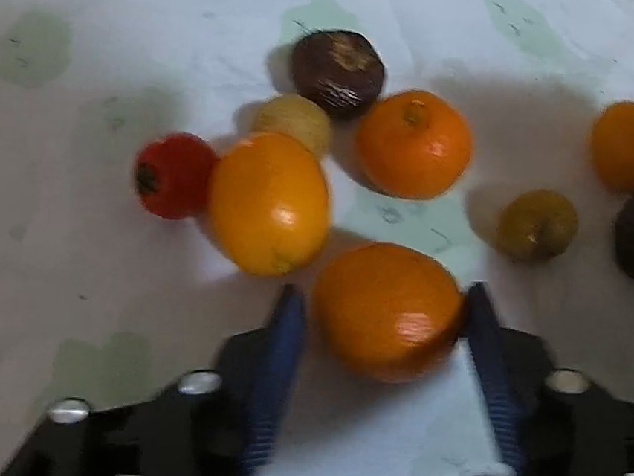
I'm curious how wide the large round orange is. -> 1.5 inches
